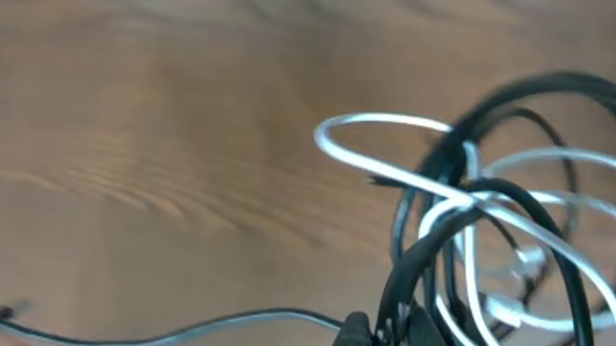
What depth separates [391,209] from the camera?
1.471 ft

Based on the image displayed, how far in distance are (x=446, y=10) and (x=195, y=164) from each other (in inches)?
12.09

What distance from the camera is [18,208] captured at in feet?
2.478

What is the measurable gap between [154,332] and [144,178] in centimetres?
17.0

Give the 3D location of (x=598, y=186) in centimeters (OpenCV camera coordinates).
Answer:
(21.0, 1.0, 36.0)

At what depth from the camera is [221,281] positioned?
0.537m

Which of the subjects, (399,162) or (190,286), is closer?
(399,162)

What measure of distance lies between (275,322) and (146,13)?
427 millimetres

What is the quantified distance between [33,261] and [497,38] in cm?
61.8

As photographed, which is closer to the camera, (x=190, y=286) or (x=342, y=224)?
(x=342, y=224)

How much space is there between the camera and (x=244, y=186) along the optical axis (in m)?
0.545

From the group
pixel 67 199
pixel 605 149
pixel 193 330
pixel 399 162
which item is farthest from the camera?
pixel 67 199

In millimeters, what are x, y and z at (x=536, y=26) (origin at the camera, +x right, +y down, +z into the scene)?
(185, -119, 408)

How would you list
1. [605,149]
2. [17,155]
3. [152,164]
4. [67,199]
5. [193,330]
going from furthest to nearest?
[17,155]
[67,199]
[152,164]
[193,330]
[605,149]

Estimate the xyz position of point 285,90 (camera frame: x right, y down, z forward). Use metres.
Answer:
(-0.021, -0.083, 0.540)

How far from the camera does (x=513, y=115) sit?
404mm

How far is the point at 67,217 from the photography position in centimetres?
69.3

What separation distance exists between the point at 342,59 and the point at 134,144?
284 mm

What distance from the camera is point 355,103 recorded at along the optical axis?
0.490m

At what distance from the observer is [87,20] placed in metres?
0.760

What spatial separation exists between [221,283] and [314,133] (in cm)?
17.4

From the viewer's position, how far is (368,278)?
1.470 feet

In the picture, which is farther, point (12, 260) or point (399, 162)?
point (12, 260)
